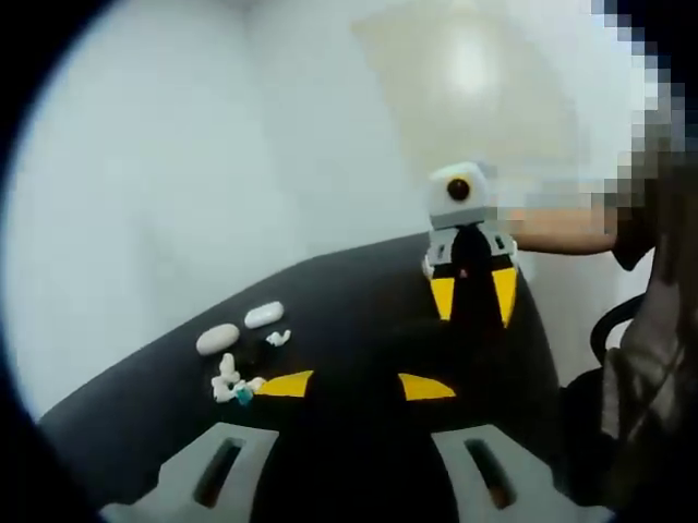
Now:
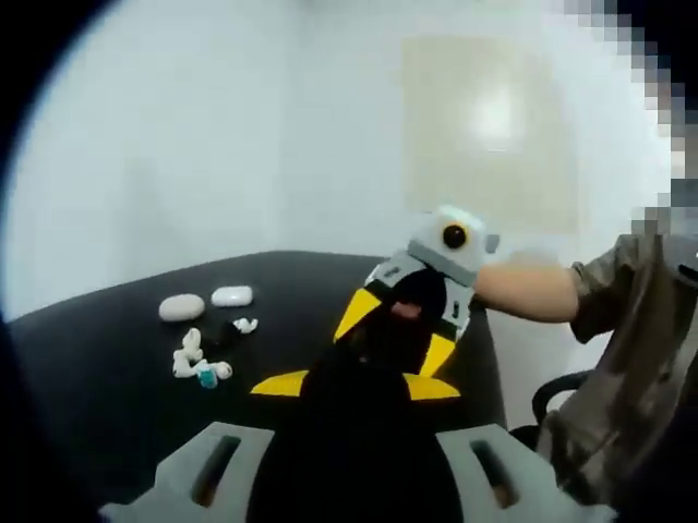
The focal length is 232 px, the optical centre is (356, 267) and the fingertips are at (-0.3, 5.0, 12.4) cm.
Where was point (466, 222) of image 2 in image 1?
[463, 172]
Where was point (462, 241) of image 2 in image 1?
[467, 189]
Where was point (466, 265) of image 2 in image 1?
[478, 204]
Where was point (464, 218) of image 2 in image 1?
[461, 169]
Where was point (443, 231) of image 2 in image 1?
[447, 189]
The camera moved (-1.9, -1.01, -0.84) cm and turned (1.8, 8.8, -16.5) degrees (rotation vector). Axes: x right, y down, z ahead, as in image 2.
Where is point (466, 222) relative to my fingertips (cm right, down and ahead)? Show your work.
Match in image 1: (463, 172)
Lens distortion: too large to triangulate
Estimated depth ≈ 19.5 cm
Right of the camera ≈ 10.2 cm
Down from the camera ≈ -4.2 cm
Offset = (right, down, depth) − fingertips = (10.2, -4.2, 19.5) − (-0.3, 5.0, 12.4) = (10.5, -9.2, 7.1) cm
If I closed now, would that point be between the fingertips? no
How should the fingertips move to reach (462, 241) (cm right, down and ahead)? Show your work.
Match in image 1: (467, 189)
Lens distortion: too large to triangulate
Estimated depth ≈ 20.0 cm
Right of the camera ≈ 10.0 cm
Down from the camera ≈ -2.5 cm
Offset = (right, down, depth) − fingertips = (10.0, -2.5, 20.0) − (-0.3, 5.0, 12.4) = (10.3, -7.5, 7.6) cm
If I closed now, would that point be between the fingertips? no
